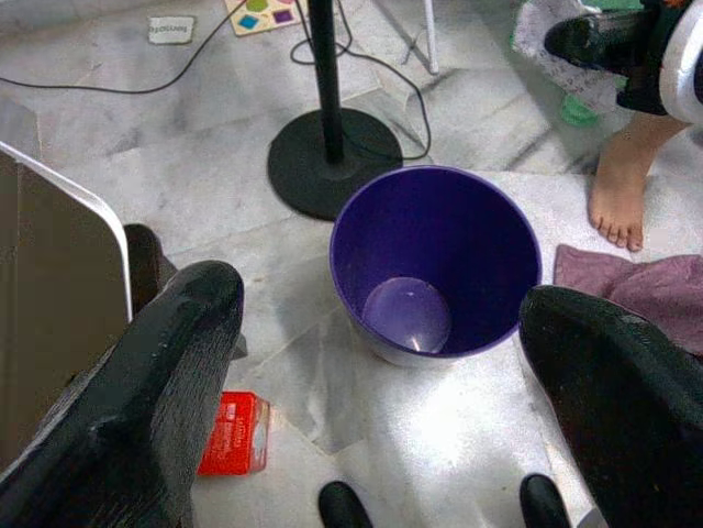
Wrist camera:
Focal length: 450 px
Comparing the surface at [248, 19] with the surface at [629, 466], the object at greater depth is the surface at [248, 19].
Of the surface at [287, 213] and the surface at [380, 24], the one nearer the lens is the surface at [287, 213].
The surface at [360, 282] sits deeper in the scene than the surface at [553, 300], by 64.5 cm.
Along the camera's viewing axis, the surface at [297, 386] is 75.2 cm out.
